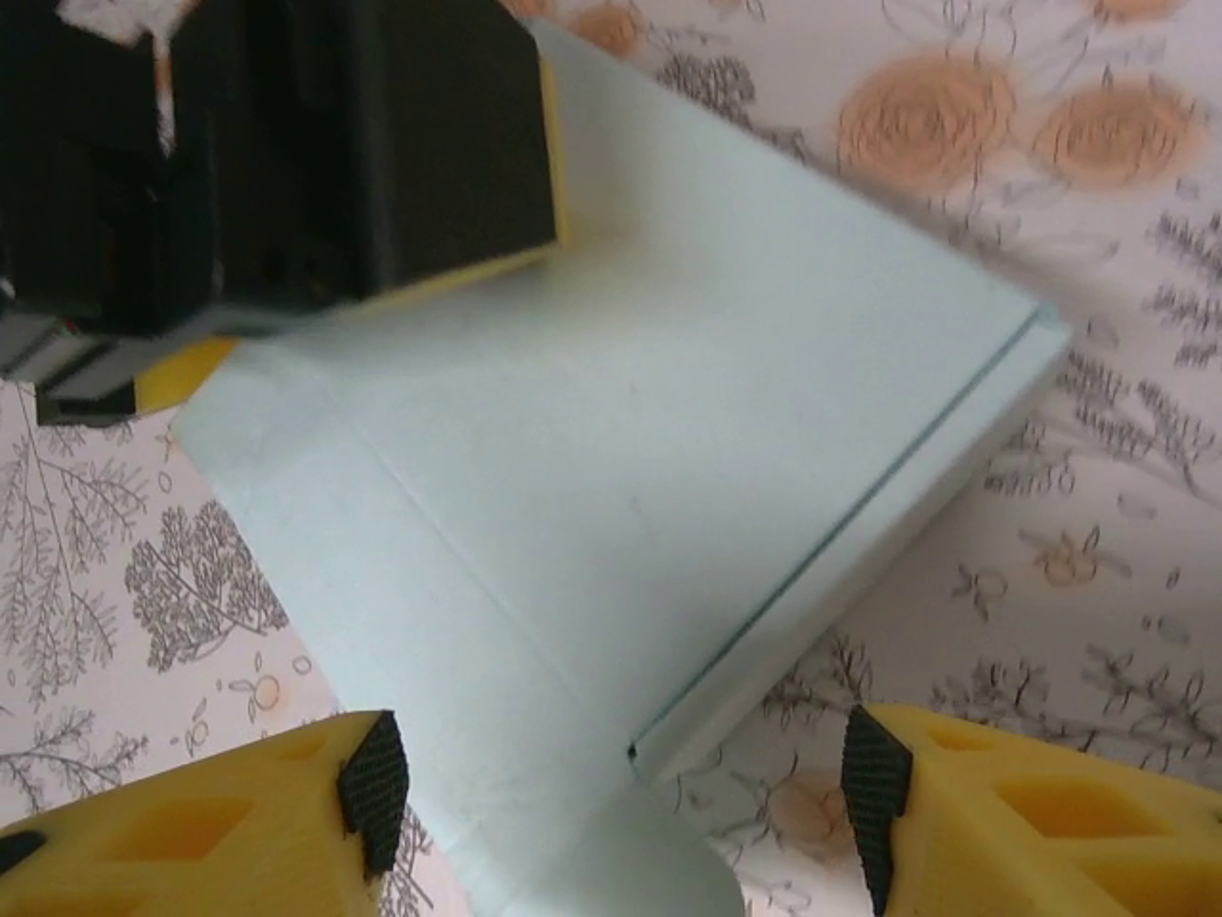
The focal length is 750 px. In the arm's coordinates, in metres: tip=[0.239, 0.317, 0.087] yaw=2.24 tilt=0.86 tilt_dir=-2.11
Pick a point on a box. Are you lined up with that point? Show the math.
Box: pixel (554, 507)
Spot straight below the gripper: (709, 737)
Offset right in the image ≈ -0.026 m
Offset up in the image ≈ 0.042 m
Image right, in the arm's axes = (cos(yaw), sin(yaw)) = (cos(2.24), sin(2.24)) = (-0.620, 0.784)
Image up, in the arm's axes = (-sin(yaw), cos(yaw)) = (-0.784, -0.620)
Move = offset right · image right + offset up · image up = -0.026 · (-0.620, 0.784) + 0.042 · (-0.784, -0.620) = (-0.017, -0.046) m
Goal = tip + move = (0.239, 0.317) + (-0.017, -0.046) = (0.222, 0.271) m
Distance to move = √((-0.017)² + (-0.046)²) = 0.049 m
Lined up (within 0.02 m)? 0.049 ≥ 0.02, so no
